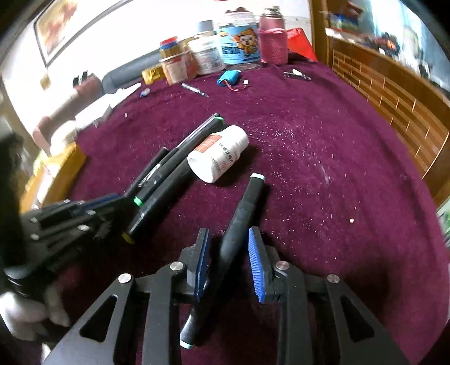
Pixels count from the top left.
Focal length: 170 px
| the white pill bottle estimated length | 6.2 cm |
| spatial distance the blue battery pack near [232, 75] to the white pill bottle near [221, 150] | 25.4 cm |
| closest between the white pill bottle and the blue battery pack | The white pill bottle |
